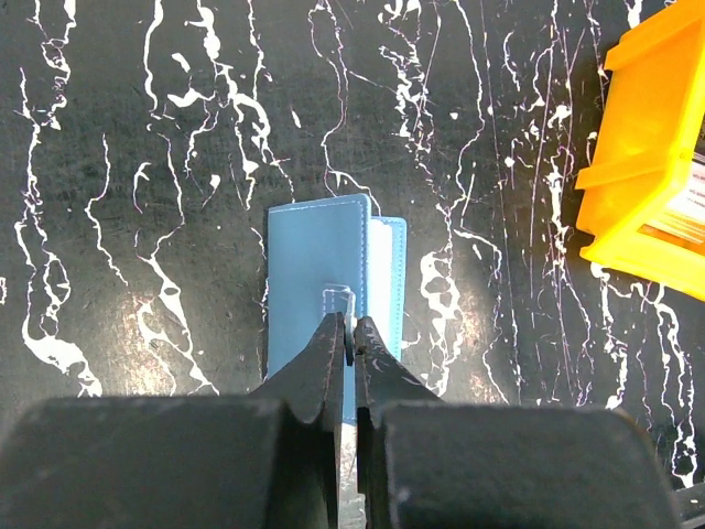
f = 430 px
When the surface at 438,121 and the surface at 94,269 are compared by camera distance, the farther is the surface at 438,121.
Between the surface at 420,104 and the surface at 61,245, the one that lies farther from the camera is the surface at 420,104.
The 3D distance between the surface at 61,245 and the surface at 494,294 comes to 255 millimeters.
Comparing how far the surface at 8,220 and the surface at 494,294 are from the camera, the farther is the surface at 494,294.
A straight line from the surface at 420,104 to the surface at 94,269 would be 213 millimeters long.
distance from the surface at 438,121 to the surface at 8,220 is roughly 248 millimeters
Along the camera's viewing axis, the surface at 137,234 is 231 millimeters out.
